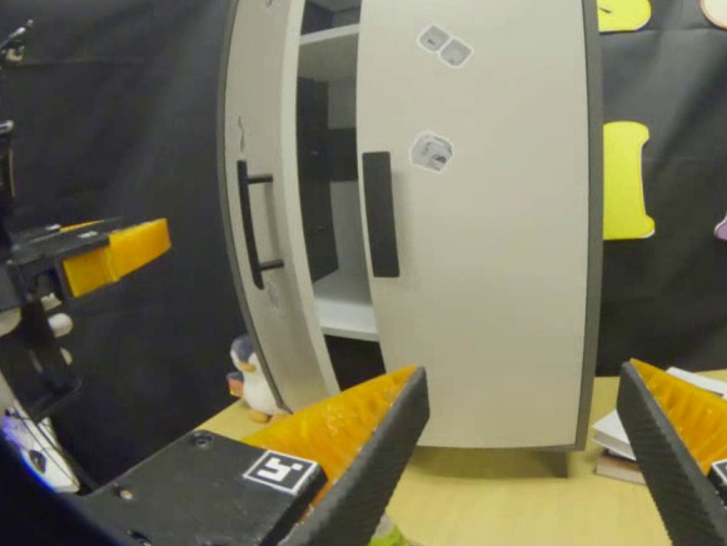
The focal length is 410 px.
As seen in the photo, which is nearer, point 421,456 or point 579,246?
point 579,246

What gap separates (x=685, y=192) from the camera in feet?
2.303

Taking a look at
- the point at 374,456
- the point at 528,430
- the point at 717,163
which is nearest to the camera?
the point at 374,456

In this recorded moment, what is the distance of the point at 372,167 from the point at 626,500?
2.297 feet

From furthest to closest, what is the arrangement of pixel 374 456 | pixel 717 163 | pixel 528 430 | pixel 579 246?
pixel 717 163
pixel 528 430
pixel 579 246
pixel 374 456

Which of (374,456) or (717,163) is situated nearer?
(374,456)

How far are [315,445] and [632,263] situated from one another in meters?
0.997

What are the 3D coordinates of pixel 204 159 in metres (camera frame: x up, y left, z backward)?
(0.383, 0.564, -1.227)

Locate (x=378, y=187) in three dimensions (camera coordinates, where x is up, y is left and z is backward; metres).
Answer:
(0.102, -0.014, -0.421)

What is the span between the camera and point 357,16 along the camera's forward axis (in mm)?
694

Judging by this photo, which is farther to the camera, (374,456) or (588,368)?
(588,368)

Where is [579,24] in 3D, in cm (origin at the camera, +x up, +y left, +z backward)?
(29.3, -20.2, -29.3)

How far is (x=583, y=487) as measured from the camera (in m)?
0.531

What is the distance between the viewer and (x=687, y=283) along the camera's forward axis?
2.545ft

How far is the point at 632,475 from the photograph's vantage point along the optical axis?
49.9cm

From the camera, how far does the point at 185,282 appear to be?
1334 mm

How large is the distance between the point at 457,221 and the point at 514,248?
0.072 m

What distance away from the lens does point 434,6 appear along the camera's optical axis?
347 mm

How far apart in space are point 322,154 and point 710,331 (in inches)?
43.92

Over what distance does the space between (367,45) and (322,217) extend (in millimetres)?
458

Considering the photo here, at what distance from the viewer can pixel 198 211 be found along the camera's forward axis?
1273mm

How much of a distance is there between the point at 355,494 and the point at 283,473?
1.8cm

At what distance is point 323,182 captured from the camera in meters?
0.801
